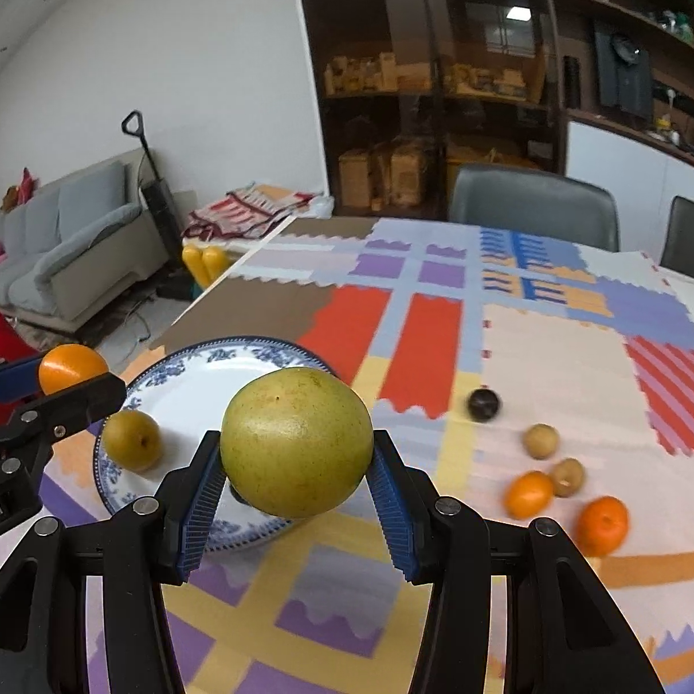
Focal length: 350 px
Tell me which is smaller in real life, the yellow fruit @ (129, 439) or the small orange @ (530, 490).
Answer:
the small orange
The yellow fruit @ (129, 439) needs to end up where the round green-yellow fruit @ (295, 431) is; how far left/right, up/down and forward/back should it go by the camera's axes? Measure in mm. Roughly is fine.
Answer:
120 mm right, 46 mm up and 139 mm back
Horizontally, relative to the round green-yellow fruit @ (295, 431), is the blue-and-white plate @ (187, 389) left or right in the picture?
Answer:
left
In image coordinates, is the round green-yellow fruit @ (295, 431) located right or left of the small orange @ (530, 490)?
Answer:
left
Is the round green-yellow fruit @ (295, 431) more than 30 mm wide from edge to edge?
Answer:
yes
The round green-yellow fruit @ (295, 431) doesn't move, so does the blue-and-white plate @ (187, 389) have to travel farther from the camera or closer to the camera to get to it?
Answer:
closer
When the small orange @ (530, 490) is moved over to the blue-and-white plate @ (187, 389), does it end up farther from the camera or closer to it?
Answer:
farther
